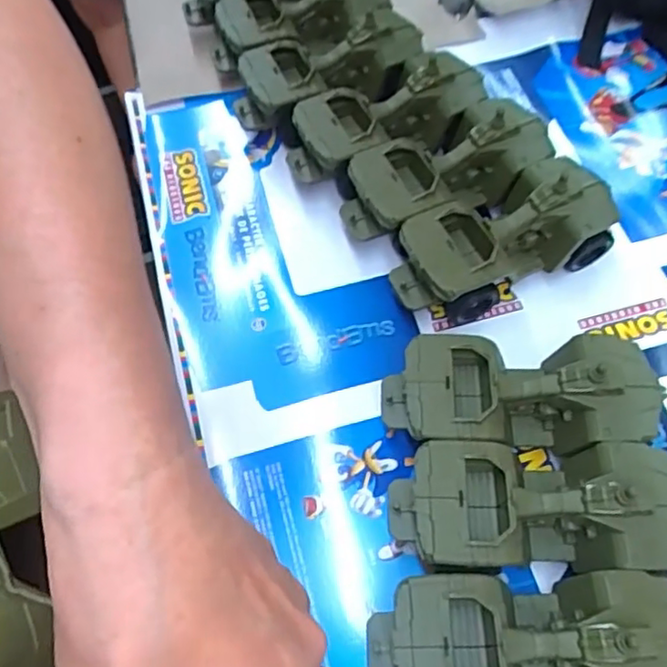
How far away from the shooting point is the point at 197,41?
27.98 inches

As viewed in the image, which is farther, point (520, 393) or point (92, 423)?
point (520, 393)

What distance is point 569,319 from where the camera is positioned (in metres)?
0.54

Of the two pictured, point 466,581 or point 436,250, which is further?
point 436,250

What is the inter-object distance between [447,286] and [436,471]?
0.14 metres

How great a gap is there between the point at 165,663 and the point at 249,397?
0.36m

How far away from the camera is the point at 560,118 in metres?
0.65

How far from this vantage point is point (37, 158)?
184 millimetres

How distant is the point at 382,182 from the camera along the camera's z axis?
1.726 ft

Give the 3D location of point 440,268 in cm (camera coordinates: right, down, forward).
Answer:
(8.2, -5.0, 49.1)

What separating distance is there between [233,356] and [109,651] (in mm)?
387

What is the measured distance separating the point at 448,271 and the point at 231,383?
0.20 metres

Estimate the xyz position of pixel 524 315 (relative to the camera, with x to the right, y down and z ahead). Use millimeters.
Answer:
(163, -15, 545)

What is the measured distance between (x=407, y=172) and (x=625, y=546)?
1.123ft

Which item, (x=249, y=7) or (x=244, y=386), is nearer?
(x=244, y=386)

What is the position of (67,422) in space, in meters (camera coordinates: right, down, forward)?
(-0.066, 0.022, 0.158)

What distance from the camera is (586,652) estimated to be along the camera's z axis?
14.12 inches

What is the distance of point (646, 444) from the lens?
1.373 feet

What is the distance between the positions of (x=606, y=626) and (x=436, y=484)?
12.2 centimetres

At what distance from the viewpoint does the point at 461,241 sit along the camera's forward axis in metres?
0.53

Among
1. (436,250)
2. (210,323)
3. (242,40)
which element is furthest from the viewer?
(242,40)

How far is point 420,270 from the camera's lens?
1.609ft

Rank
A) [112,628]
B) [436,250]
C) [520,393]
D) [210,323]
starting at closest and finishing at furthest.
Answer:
[112,628] < [520,393] < [436,250] < [210,323]
